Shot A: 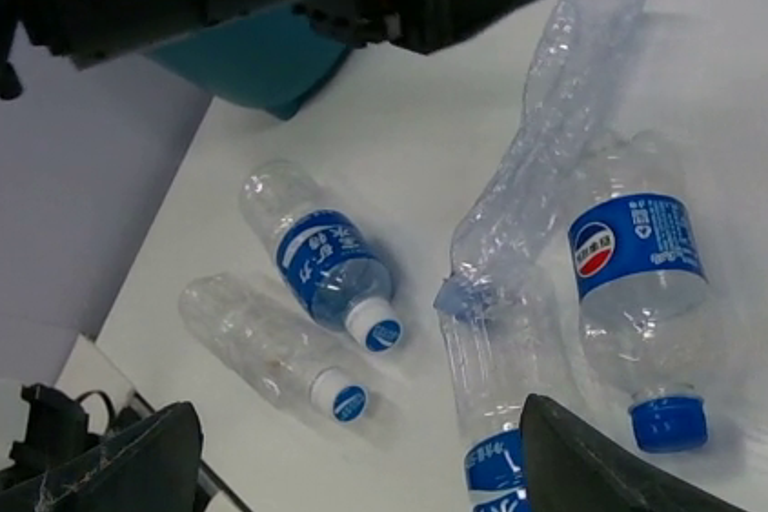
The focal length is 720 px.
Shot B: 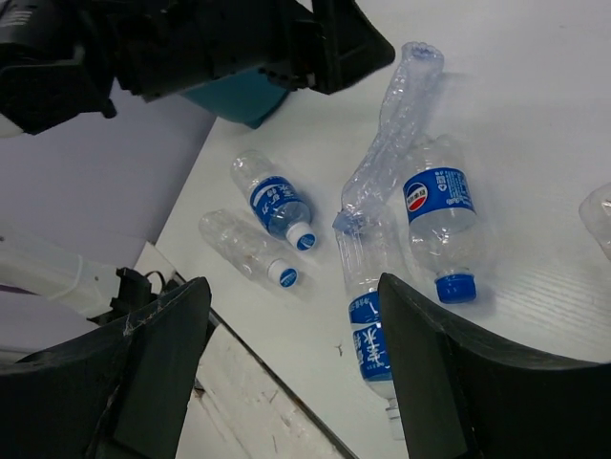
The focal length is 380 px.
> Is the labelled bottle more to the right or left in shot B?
Right
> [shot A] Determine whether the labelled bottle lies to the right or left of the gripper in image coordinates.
Right
